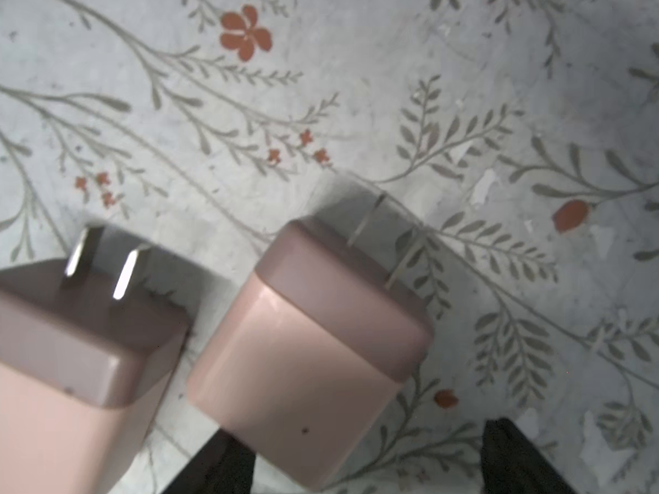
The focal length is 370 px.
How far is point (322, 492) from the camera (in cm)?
10.9
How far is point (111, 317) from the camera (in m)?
0.088
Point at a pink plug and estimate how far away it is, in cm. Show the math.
Pixel: (313, 355)
Edge pixels: (235, 298), (384, 408)
Span in the image = sqrt((384 - 235)**2 + (408 - 298)**2) = 185 px
Actual span ~ 4.0 cm
Distance from the camera = focal length * actual span / span in the image = 370 * 4.0 / 185 = 8.0 cm
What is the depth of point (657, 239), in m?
0.106
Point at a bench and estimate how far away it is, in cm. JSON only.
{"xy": [603, 131], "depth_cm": 10.4}
